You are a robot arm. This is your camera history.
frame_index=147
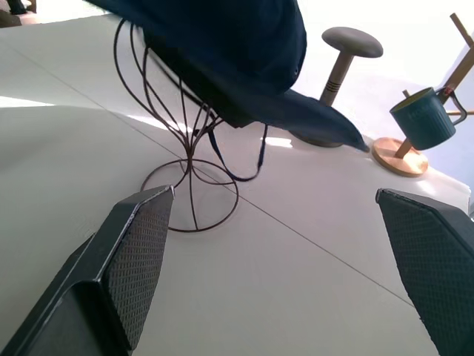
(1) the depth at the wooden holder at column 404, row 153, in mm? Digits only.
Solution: 640
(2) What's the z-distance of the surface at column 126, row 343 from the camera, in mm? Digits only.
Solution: 65
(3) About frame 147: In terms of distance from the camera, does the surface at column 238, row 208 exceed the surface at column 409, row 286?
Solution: yes
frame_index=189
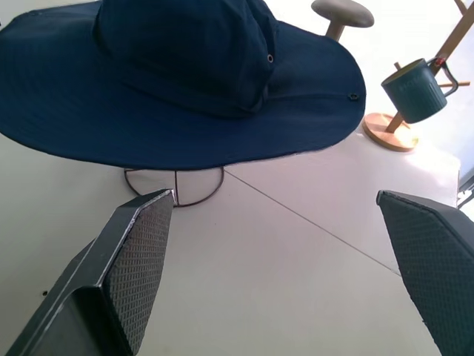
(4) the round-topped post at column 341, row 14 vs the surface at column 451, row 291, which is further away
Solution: round-topped post at column 341, row 14
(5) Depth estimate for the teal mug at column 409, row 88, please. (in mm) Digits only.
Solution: 507
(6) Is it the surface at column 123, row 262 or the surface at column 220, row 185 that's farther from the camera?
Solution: surface at column 220, row 185
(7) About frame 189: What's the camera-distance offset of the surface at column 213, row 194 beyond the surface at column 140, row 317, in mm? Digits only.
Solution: 360
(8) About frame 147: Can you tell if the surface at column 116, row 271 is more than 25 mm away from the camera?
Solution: yes
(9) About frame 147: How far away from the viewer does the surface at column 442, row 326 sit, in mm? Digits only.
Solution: 69
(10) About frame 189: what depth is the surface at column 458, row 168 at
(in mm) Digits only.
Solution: 628
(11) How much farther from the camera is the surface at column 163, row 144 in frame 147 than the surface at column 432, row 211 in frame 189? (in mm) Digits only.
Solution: 449
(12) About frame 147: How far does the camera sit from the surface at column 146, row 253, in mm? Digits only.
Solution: 77
